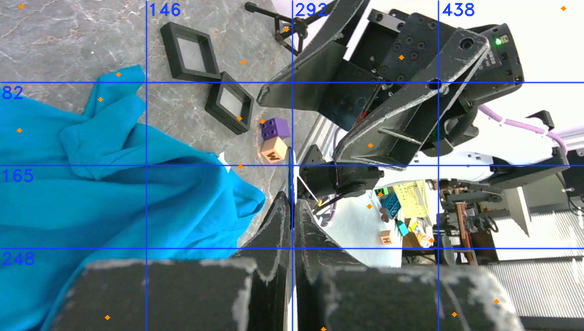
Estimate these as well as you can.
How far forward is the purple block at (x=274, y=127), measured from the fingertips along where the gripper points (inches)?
Around 11.4 inches.
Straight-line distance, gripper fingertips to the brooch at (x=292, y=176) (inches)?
Around 0.7 inches.
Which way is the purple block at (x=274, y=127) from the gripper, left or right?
Left.
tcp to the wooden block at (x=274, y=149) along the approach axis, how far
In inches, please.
Around 9.9 inches.
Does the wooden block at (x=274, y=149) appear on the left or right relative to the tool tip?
Left.
